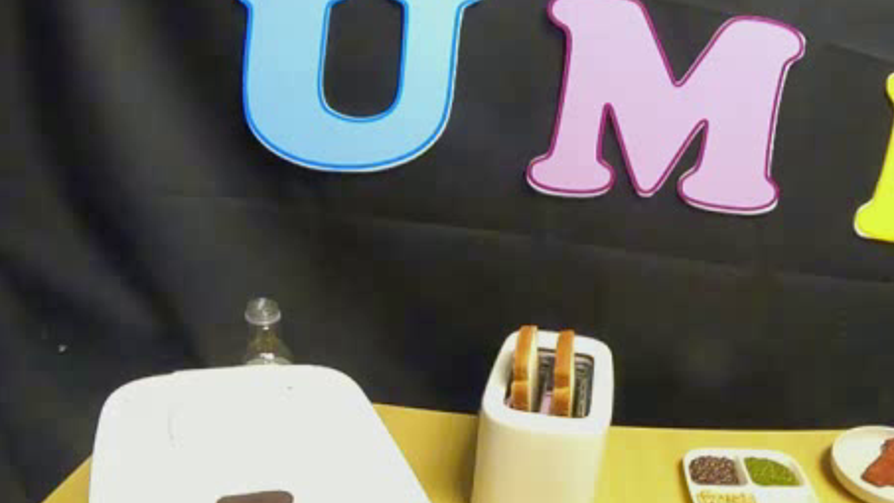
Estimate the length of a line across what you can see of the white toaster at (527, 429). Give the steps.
Actual size ≈ 11.7 cm
Opposite edges: (480, 424), (604, 438)
Apparent size = √((604 − 480)² + (438 − 424)²) = 125 px
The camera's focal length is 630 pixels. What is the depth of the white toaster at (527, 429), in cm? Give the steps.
Distance from the camera = focal length × actual size ÷ apparent size = 630 × 11.7 ÷ 125 = 59.0 cm
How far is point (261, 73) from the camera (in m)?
0.764
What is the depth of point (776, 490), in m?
0.681
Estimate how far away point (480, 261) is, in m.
0.853
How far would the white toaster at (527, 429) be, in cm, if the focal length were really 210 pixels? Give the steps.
Distance from the camera = focal length × actual size ÷ apparent size = 210 × 11.7 ÷ 125 = 19.7 cm
